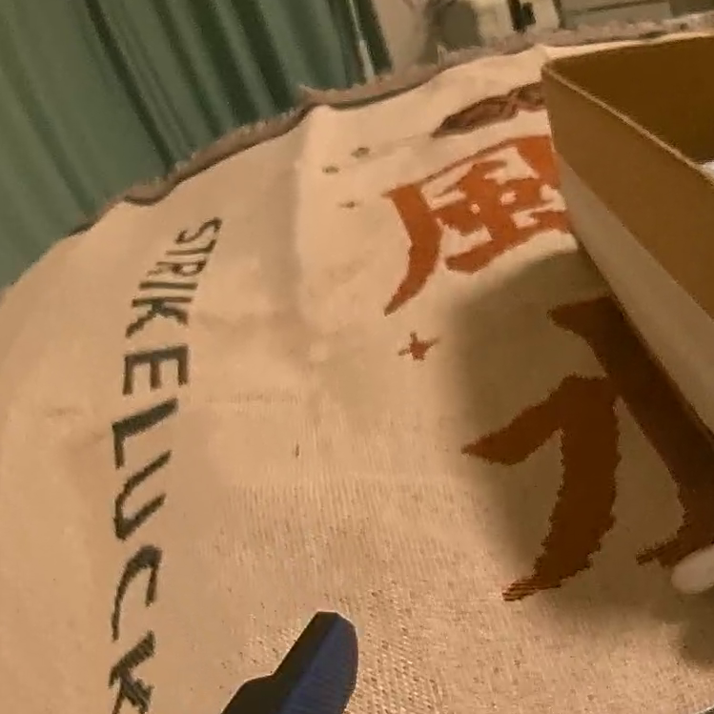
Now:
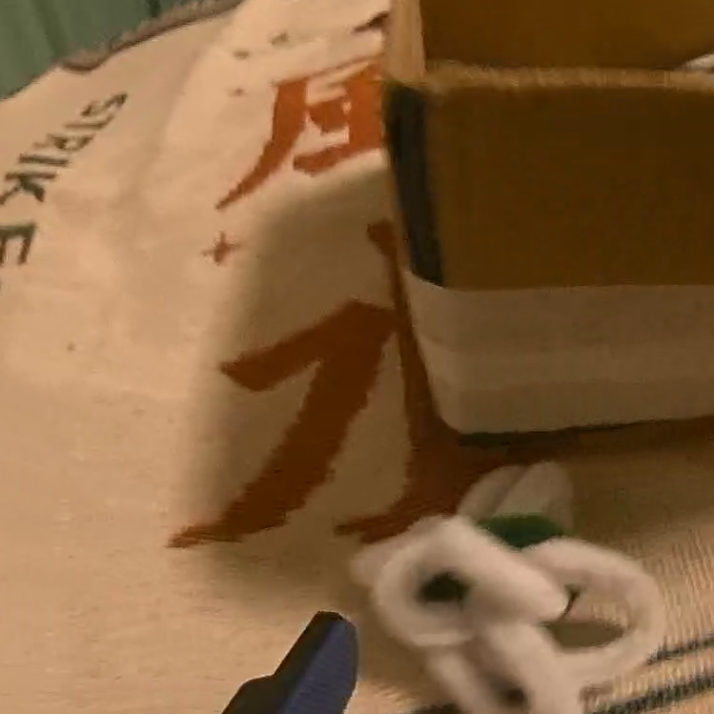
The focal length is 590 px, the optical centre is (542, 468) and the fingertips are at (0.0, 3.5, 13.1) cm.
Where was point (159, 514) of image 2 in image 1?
[475, 579]
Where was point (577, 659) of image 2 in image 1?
out of view
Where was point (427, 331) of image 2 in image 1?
out of view
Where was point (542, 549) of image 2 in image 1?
out of view
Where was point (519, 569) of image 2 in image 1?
out of view
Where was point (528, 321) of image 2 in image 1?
out of view
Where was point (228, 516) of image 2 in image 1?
[538, 569]
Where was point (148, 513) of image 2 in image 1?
[463, 580]
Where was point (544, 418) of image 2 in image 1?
out of view
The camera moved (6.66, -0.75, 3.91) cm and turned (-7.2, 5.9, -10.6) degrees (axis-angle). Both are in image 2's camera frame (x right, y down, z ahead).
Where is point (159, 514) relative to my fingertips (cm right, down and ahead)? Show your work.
Match in image 1: (475, 579)
Lens distortion: too large to triangulate
Depth ~ 14.4 cm
Right of the camera ~ -11.1 cm
Down from the camera ~ 1.3 cm
From the fingertips = (right, down, depth) - fingertips = (-11.1, 1.3, 14.4) - (0.0, 3.5, 13.1) = (-11.1, -2.2, 1.3) cm
Between the fingers? no
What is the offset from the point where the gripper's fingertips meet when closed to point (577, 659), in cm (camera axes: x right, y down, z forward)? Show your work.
Match in image 1: out of view, so can't triangulate
Depth ~ 13.1 cm
Right of the camera ~ 0.8 cm
Down from the camera ~ 4.4 cm
From the fingertips = (right, down, depth) - fingertips = (0.8, 4.4, 13.1) - (0.0, 3.5, 13.1) = (0.8, 0.9, 0.0) cm
Between the fingers? yes
